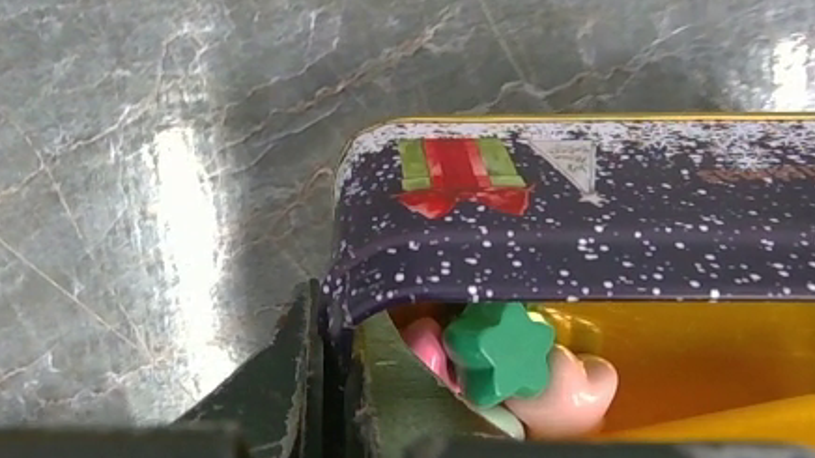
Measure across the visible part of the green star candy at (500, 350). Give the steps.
Actual span ≈ 2.2 cm
Edge pixels: (452, 362), (554, 338)
Apparent span = √((554 - 452)² + (362 - 338)²) = 105 px
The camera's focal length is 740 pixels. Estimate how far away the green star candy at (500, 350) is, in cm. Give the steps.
Distance from the camera = focal length · actual span / apparent span = 740 · 2.2 / 105 = 15.5 cm
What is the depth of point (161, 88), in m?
0.187
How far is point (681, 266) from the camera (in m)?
0.095
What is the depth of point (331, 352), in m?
0.104
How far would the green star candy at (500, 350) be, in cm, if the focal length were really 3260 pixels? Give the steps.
Distance from the camera = focal length · actual span / apparent span = 3260 · 2.2 / 105 = 68.3 cm
